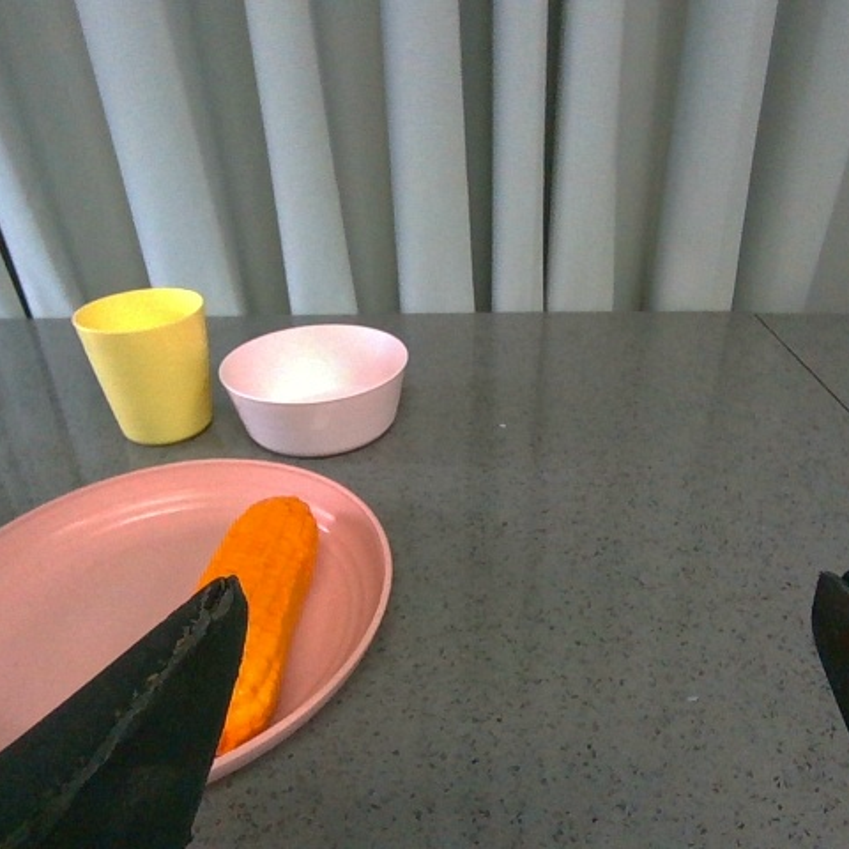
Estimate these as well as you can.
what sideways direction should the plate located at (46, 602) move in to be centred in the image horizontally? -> right
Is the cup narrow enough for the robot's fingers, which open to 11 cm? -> yes
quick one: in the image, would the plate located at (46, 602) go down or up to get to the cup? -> up
